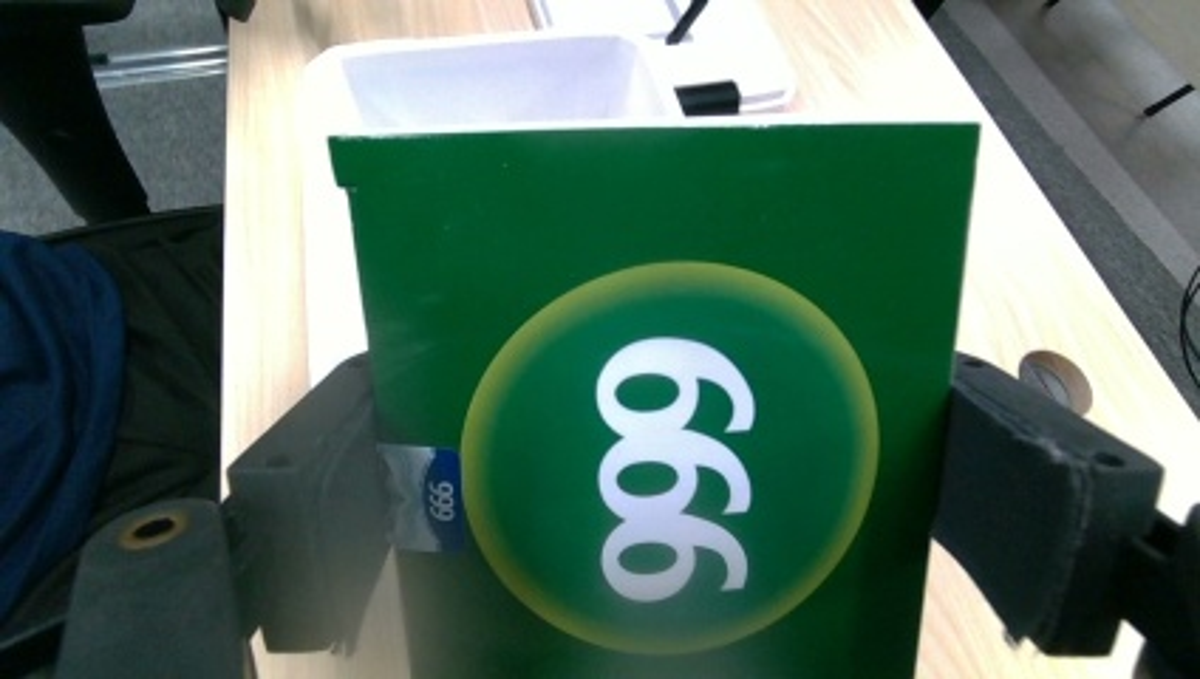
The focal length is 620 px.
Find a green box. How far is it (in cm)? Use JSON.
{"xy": [660, 295], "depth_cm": 7.3}
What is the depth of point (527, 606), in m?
0.09
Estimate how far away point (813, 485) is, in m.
0.08
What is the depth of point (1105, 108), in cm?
155.8
